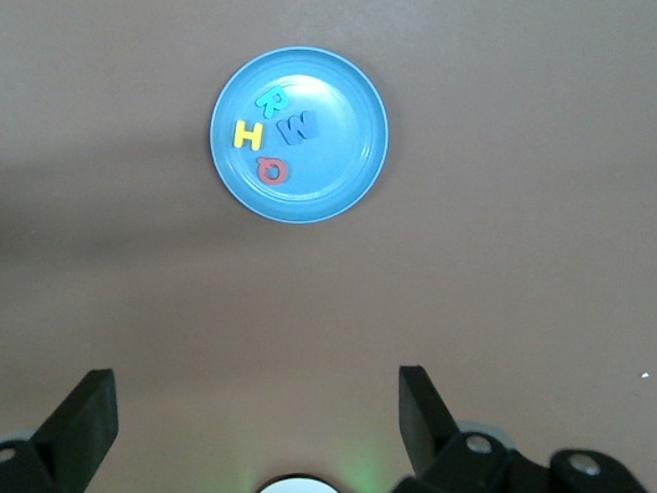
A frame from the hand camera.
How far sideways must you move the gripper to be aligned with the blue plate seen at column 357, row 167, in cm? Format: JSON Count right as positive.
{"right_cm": 9.1}
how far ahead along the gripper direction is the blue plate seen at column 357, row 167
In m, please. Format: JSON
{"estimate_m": 0.398}
